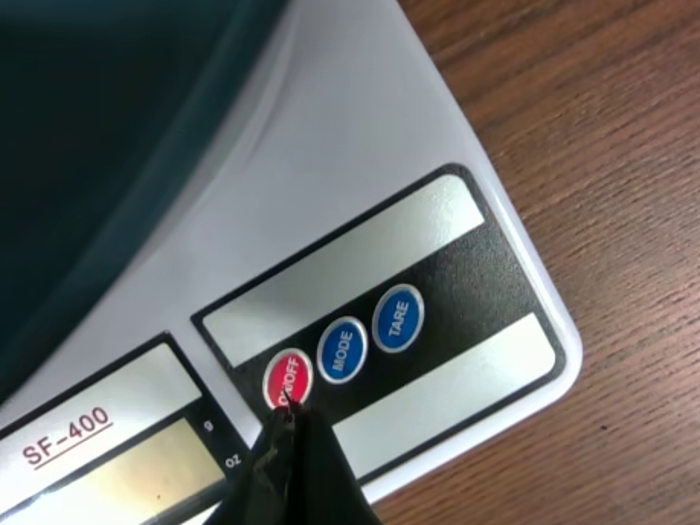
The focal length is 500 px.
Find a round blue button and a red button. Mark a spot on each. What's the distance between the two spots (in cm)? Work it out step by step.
Round blue button: pixel (400, 312), depth: about 11.1 cm
Red button: pixel (287, 379), depth: about 11.4 cm
Offset across the image: about 3.0 cm
Depth offset = 11.4 - 11.1 = 0.3 cm
Straight-line distance = sqrt(offset across the image^2 + depth offset^2) = sqrt(3.0^2 + 0.3^2) = 3.0 cm
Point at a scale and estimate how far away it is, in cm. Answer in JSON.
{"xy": [334, 281], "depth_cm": 11.0}
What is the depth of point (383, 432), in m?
0.12
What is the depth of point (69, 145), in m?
0.10
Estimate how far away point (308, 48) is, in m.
0.10
